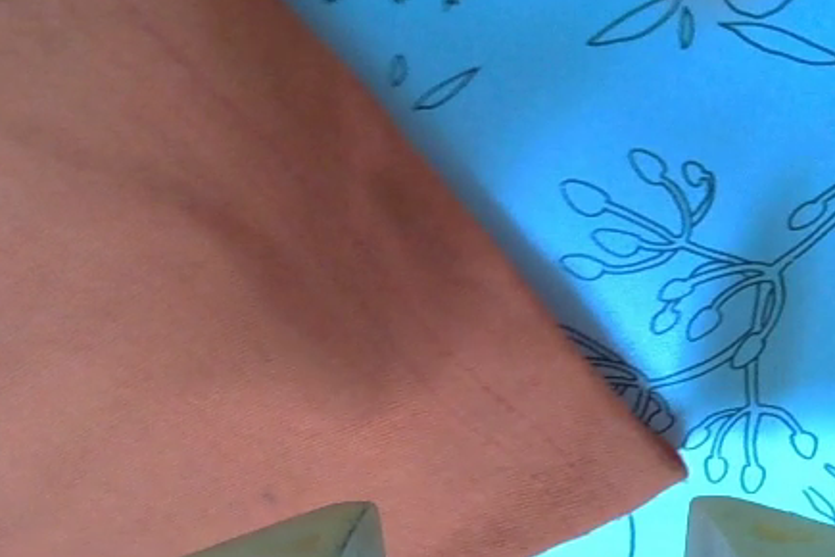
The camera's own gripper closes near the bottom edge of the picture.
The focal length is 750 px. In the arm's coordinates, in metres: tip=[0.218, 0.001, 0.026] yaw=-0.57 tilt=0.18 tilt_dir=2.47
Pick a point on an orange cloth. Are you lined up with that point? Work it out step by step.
Orange cloth: pixel (206, 314)
Where the gripper would land: (553, 446)
Offset right in the image ~ -0.050 m
Offset up in the image ~ 0.018 m
Image right, in the arm's axes = (cos(yaw), sin(yaw)) = (cos(-0.57), sin(-0.57)) = (0.842, -0.540)
Image up, in the arm's axes = (-sin(yaw), cos(yaw)) = (0.540, 0.842)
Move = offset right * image right + offset up * image up = -0.050 * (0.842, -0.540) + 0.018 * (0.540, 0.842) = (-0.032, 0.042) m
Target = tip + move = (0.218, 0.001) + (-0.032, 0.042) = (0.186, 0.043) m
Length of the move = sqrt((-0.032)**2 + 0.042**2) = 0.053 m
Lined up (within 0.02 m)? 0.053 >= 0.02, so no
